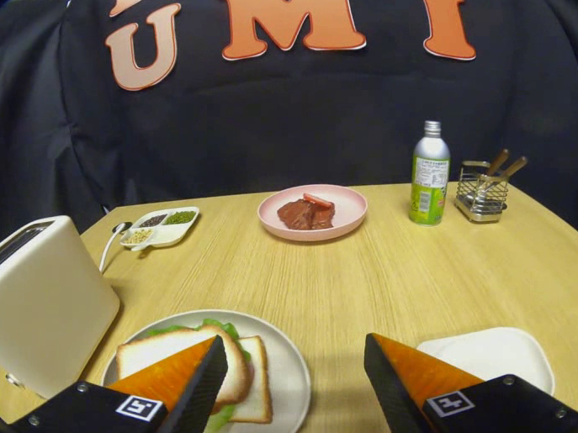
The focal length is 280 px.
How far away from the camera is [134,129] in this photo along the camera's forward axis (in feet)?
2.597

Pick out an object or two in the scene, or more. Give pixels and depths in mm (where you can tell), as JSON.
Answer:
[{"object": "table", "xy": [389, 285], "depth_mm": 337}, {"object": "small divided dish", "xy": [161, 226], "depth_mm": 545}, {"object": "wire caddy", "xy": [483, 192]}, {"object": "upright bottle", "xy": [430, 174], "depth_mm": 421}]

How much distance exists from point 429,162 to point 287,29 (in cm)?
53.7

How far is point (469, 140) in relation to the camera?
0.631 m

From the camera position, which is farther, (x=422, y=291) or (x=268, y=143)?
(x=268, y=143)

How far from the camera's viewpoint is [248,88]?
2.202 feet

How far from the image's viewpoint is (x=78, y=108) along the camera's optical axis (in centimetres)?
72.5

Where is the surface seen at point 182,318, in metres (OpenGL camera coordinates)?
(-0.119, -0.128, -0.272)

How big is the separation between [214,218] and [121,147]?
57.5 cm

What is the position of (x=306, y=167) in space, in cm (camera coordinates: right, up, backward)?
(4.9, 15.8, -76.7)

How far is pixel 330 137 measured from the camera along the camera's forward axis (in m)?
0.710

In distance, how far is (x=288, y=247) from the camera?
18.02 inches

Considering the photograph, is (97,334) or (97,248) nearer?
(97,334)

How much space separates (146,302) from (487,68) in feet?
3.215

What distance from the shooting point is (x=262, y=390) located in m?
0.186

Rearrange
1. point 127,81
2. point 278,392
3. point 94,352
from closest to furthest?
point 278,392 < point 94,352 < point 127,81

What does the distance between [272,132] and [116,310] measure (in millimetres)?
624

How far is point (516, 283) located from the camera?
0.938 feet
